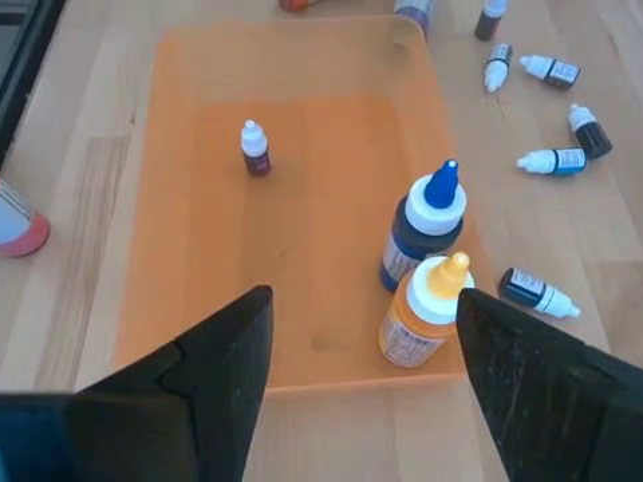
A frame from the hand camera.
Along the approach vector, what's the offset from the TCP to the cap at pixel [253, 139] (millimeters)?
203 millimeters.
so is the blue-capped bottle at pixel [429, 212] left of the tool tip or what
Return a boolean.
False
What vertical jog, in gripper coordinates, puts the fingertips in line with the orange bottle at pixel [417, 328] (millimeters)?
Down: 52 millimeters.
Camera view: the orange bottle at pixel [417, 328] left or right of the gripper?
Right.
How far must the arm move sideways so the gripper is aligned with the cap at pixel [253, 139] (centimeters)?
Left: 6.2 centimeters.
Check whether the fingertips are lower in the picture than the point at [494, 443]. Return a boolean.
False.
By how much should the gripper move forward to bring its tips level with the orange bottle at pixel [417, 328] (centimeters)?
7.7 centimeters.
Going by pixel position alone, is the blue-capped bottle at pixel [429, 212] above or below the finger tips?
Above.
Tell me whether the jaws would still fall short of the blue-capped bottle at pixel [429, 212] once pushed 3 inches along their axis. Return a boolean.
True
